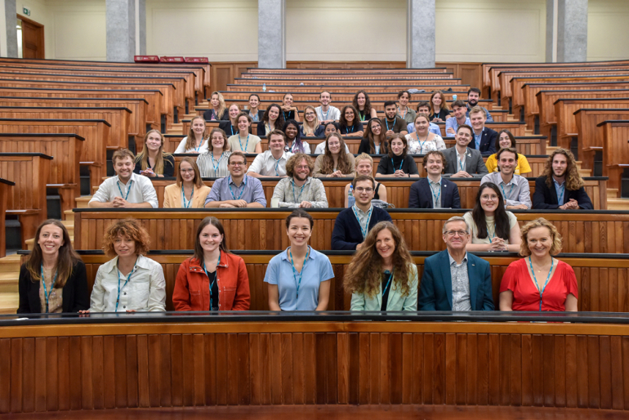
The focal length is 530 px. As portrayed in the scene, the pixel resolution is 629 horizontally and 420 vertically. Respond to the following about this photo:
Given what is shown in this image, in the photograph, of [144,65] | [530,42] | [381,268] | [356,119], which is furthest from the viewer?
[530,42]

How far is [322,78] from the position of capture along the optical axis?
7.78 meters

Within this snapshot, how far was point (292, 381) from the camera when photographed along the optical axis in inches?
69.3

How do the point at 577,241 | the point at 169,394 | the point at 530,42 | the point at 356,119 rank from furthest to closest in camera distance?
the point at 530,42
the point at 356,119
the point at 577,241
the point at 169,394

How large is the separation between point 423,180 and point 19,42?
1082 cm

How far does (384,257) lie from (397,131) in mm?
2570

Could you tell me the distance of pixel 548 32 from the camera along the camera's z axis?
9.95m

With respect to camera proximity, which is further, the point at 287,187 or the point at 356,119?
the point at 356,119

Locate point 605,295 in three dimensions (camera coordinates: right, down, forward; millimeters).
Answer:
(1263, 370, 2283)

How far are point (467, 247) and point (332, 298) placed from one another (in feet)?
2.20

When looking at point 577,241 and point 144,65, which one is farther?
point 144,65

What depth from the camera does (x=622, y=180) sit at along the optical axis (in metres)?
4.07

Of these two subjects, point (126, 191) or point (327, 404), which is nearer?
point (327, 404)

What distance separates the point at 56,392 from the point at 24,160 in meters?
2.11

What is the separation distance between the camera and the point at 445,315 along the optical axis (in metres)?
1.74

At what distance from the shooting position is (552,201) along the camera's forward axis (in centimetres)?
306

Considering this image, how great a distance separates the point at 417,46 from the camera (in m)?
9.02

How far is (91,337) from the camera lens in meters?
1.75

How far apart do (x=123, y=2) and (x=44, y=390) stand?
877 cm

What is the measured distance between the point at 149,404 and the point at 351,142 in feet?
10.1

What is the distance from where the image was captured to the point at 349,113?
183 inches

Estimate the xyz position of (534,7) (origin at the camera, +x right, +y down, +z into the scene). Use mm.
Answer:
(4766, -4377, 11398)

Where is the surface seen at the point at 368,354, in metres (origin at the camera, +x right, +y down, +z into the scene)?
(0.18, 0.48, 1.75)
